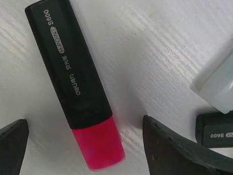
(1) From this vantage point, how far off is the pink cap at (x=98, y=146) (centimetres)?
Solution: roughly 13.8 centimetres
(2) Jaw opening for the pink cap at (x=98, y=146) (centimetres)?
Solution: roughly 2.6 centimetres
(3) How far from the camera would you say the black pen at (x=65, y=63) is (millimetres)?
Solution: roughly 123 millimetres
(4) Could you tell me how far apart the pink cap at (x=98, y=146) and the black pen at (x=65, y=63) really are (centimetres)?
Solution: roughly 5.4 centimetres
